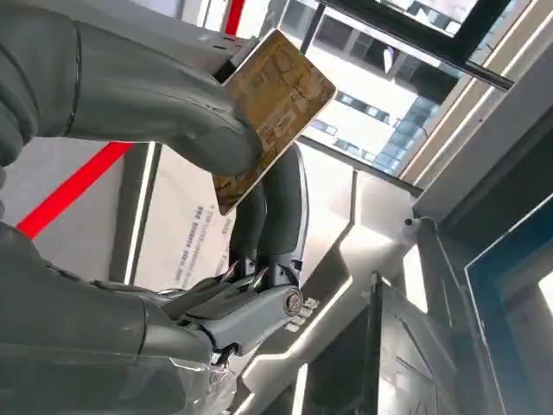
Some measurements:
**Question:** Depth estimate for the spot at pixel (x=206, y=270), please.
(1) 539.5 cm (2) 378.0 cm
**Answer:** 2

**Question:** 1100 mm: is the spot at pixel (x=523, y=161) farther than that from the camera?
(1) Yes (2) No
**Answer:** 1

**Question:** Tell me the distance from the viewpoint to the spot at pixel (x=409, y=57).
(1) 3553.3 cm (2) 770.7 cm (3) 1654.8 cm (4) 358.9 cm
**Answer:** 4

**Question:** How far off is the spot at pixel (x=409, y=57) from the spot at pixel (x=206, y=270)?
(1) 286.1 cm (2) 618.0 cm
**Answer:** 1

